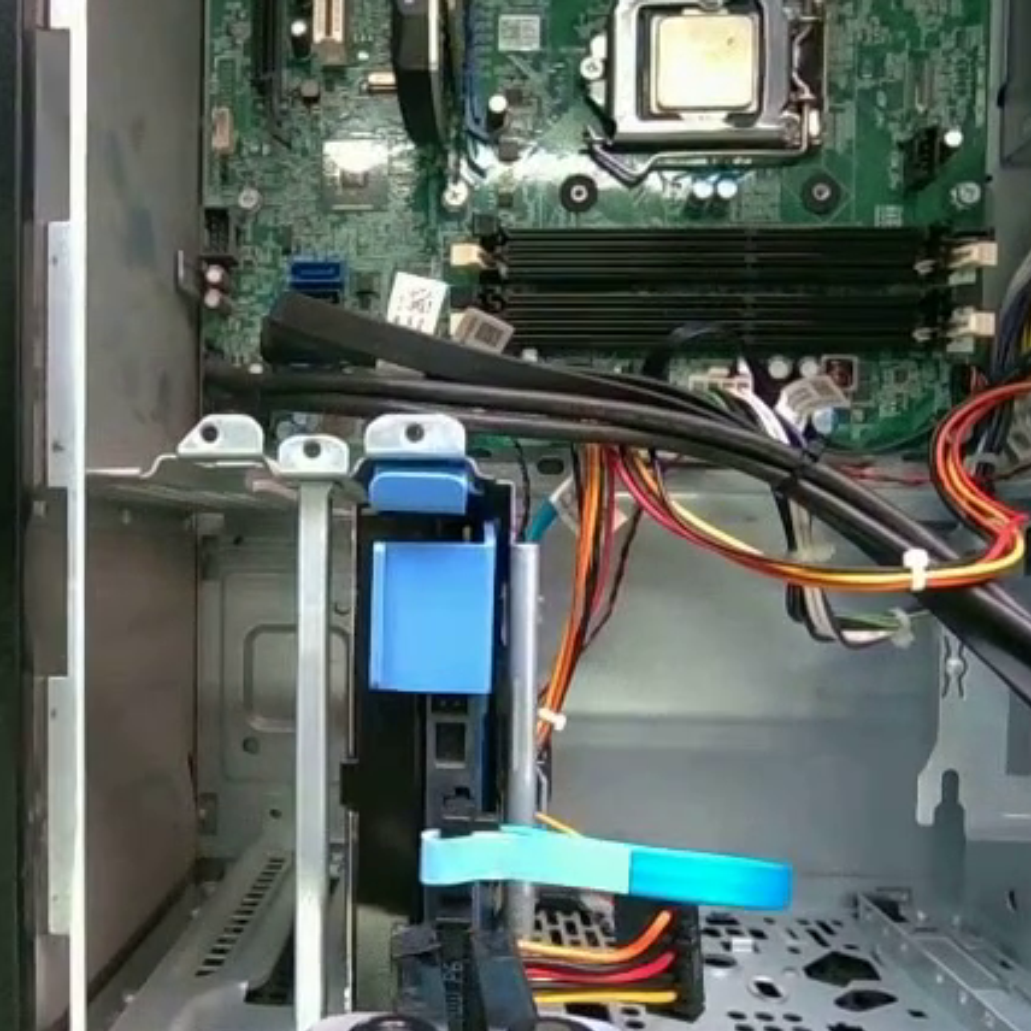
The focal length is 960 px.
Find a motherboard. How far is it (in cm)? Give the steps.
Pixel: (682, 191)
Opposite edges: (205, 226), (984, 226)
Span in the image = 984 − 205 = 779 px
Actual span ≈ 24.4 cm
Distance = focal length × actual span / span in the image = 960 × 24.4 / 779 = 30.1 cm
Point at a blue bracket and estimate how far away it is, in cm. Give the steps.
Pixel: (511, 853)
Opposite edges: (421, 852), (791, 879)
Span in the image = √((791 − 421)² + (879 − 852)²) = 371 px
Actual span ≈ 6.6 cm
Distance = focal length × actual span / span in the image = 960 × 6.6 / 371 = 17.1 cm
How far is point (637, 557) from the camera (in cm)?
32.1
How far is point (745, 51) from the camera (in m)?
0.29
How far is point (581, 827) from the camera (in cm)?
32.3
